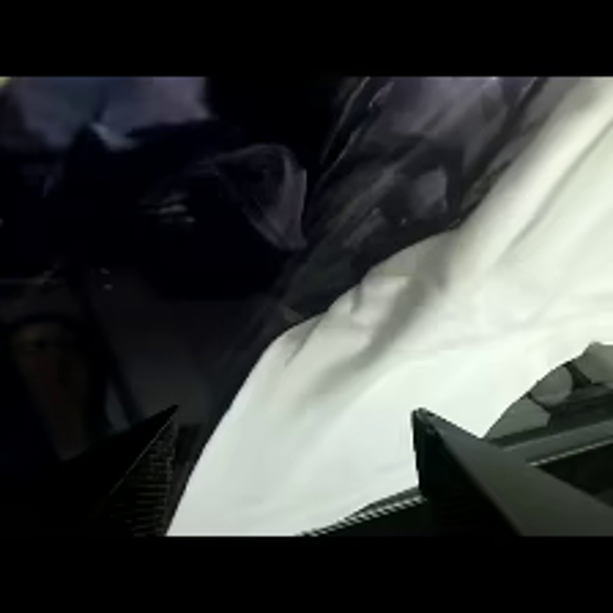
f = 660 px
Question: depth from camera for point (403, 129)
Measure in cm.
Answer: 21.5 cm.

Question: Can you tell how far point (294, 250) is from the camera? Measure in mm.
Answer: 226 mm.

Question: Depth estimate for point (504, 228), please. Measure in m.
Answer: 0.267 m.

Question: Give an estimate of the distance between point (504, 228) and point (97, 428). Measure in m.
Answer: 0.177 m.

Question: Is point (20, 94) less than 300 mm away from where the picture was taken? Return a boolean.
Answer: True

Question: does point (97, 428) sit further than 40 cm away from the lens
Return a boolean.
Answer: False

